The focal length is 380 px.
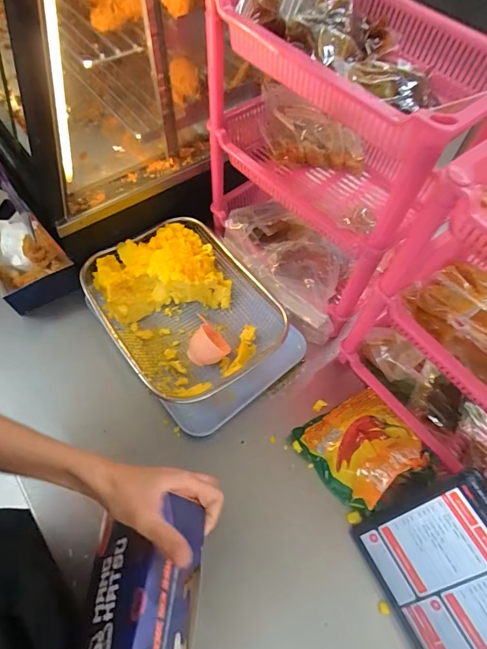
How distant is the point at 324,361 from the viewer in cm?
56.6

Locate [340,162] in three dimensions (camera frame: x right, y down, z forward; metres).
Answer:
(0.136, -0.226, 0.525)

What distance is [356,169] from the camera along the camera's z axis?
0.526 metres

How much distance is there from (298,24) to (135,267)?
0.363 m

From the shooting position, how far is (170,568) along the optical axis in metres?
0.317

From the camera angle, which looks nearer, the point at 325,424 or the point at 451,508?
the point at 451,508

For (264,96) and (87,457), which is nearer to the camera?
(87,457)

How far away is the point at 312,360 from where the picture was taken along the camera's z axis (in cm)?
55.8

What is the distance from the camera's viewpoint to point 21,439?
13.29 inches

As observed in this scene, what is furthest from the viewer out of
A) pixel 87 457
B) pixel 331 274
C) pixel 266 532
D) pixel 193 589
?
pixel 331 274

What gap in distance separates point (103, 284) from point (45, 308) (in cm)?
11.2

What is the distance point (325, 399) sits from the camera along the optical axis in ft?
1.752

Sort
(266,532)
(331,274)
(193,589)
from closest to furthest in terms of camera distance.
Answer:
(193,589)
(266,532)
(331,274)

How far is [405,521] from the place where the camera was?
422mm

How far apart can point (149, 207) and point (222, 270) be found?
0.145 meters

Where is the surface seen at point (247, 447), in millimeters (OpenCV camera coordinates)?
(6, 166, 505)

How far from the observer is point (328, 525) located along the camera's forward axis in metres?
0.466

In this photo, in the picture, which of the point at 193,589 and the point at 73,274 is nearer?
the point at 193,589

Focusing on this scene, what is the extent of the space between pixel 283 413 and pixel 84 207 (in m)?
0.390

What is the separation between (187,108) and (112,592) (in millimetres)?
592

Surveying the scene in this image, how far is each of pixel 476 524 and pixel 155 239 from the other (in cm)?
54.8

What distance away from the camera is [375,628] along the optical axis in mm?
421

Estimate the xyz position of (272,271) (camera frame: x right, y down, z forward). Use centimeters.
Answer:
(4.2, -7.6, 54.4)
